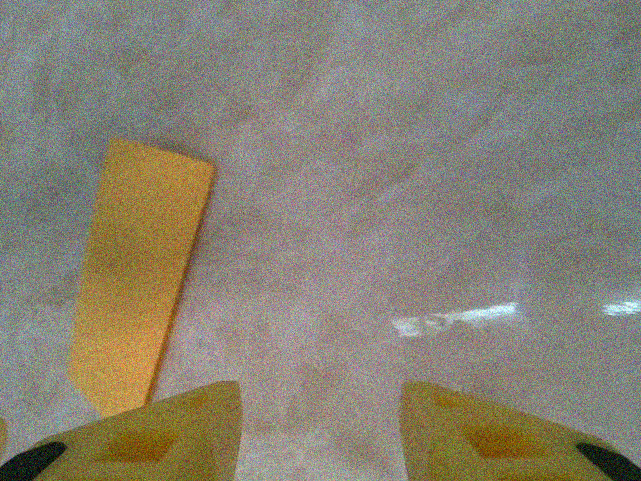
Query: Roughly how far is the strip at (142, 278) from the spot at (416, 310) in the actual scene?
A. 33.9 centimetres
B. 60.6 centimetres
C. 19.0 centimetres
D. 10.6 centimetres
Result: C.
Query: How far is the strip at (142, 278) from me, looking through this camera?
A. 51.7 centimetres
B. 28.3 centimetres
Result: B.
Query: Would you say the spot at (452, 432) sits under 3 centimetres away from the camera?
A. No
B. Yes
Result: A.
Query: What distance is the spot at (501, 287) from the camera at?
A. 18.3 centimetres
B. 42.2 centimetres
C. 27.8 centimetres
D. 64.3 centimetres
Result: A.
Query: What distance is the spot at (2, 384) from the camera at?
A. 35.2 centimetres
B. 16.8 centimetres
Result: A.
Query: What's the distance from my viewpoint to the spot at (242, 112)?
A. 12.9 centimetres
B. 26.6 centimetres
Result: B.
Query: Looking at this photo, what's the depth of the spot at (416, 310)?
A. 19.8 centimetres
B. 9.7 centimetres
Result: A.
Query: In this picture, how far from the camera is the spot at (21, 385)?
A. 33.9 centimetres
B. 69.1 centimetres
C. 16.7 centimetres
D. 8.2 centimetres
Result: A.
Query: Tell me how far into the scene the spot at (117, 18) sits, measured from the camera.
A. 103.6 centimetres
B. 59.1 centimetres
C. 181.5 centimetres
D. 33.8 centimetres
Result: D.
